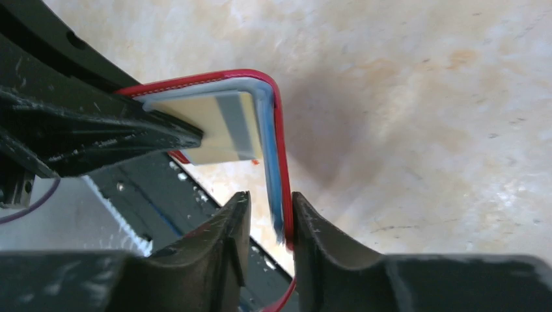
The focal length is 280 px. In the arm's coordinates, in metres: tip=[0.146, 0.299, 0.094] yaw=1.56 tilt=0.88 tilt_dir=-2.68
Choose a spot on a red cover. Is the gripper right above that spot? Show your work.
Red cover: pixel (157, 87)
Spot straight below the gripper: (321, 174)
Offset right in the picture ≈ -0.049 m
Offset up in the picture ≈ 0.056 m
Picture right, in the arm's axes = (cos(yaw), sin(yaw)) = (cos(1.56), sin(1.56)) = (0.011, 1.000)
Picture up, in the arm's axes = (-sin(yaw), cos(yaw)) = (-1.000, 0.011)
Move = offset right × picture right + offset up × picture up = -0.049 × (0.011, 1.000) + 0.056 × (-1.000, 0.011) = (-0.057, -0.048) m
Target = tip + move = (0.146, 0.299) + (-0.057, -0.048) = (0.089, 0.251) m
Distance to move = √((-0.057)² + (-0.048)²) = 0.075 m
Lined up (within 0.02 m)? 0.075 ≥ 0.02, so no
